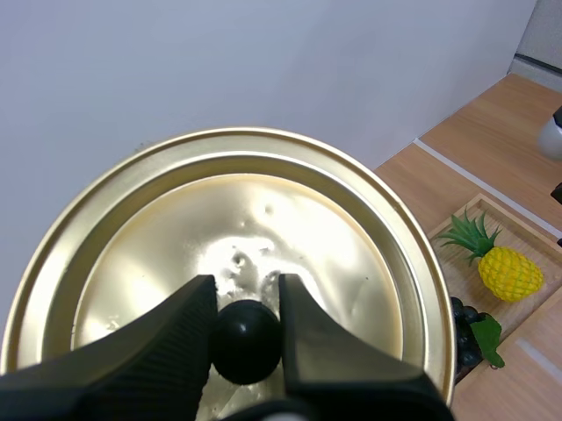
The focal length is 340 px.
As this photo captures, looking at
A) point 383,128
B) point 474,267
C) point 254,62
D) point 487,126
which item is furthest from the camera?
point 487,126

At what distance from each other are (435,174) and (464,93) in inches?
6.89

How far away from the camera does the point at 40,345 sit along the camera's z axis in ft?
0.475

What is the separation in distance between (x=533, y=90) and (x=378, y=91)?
39.4cm

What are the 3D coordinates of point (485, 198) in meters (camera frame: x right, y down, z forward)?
(0.293, -0.016, 0.502)

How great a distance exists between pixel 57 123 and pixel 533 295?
544mm

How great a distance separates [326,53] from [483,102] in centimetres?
43.7

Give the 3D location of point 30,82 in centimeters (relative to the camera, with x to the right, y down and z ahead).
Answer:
(-16.7, -8.3, 22.0)

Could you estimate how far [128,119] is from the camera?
10.91 inches

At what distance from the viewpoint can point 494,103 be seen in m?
0.638

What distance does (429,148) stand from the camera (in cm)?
60.4

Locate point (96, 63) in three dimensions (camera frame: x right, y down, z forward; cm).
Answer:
(-13.4, -10.2, 23.7)

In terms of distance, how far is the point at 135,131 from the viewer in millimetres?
287

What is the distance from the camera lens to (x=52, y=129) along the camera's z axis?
0.807ft

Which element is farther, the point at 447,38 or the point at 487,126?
the point at 487,126

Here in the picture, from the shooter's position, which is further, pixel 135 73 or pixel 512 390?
pixel 512 390

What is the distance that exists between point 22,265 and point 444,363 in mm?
343

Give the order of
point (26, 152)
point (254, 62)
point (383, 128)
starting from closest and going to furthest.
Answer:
1. point (26, 152)
2. point (254, 62)
3. point (383, 128)

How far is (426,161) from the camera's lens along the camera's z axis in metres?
0.589

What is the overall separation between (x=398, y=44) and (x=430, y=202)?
24.6cm

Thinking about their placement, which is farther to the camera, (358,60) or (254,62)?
(358,60)

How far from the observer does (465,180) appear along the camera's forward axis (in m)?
0.554

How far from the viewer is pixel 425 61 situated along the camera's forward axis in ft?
1.579
